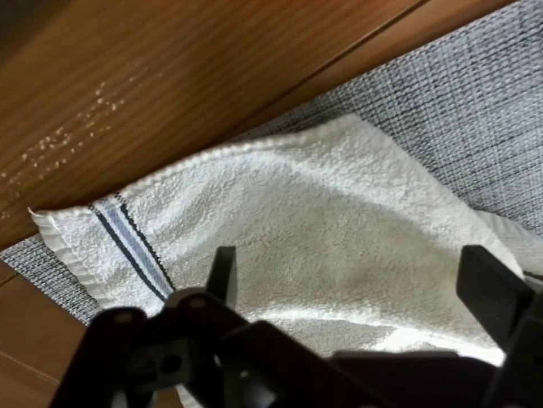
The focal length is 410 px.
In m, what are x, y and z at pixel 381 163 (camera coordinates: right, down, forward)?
(0.048, -0.018, 0.182)

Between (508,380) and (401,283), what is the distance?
0.149 metres

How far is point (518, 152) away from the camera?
211 millimetres

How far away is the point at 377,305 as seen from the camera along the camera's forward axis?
226 mm

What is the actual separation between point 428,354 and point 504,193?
165 millimetres

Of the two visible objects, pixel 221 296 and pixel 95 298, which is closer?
pixel 221 296

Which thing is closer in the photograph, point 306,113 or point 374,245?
point 306,113

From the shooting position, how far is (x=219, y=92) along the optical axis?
0.597ft

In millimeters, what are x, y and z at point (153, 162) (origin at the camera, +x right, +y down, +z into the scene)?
(-57, -20, 201)

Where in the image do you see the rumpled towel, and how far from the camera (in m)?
(314,221), 0.213 m

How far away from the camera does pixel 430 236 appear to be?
0.209 m

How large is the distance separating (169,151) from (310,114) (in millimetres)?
69

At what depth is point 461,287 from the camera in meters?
0.158

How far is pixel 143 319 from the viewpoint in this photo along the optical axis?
10.8 cm

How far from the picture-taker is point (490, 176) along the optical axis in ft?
0.720

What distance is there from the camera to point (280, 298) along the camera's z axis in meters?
0.232

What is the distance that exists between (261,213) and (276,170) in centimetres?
2.8
